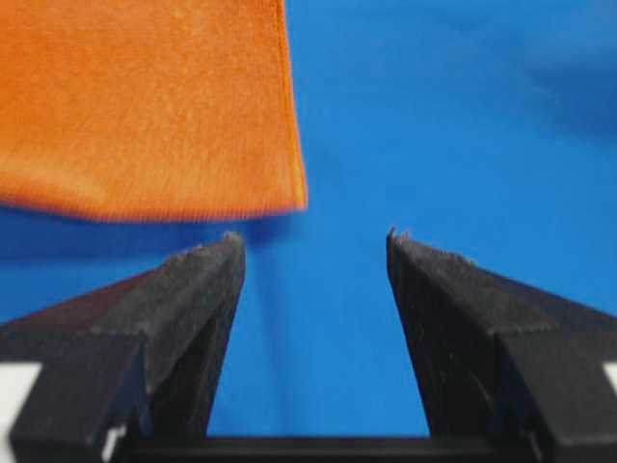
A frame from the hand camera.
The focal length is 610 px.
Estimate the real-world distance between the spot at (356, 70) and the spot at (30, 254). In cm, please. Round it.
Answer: 16 cm
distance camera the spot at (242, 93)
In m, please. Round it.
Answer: 0.27 m
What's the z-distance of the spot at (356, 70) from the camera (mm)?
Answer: 284 mm
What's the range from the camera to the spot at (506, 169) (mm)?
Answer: 283 mm
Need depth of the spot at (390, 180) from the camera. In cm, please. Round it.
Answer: 27 cm
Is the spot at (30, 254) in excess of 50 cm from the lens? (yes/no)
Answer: no
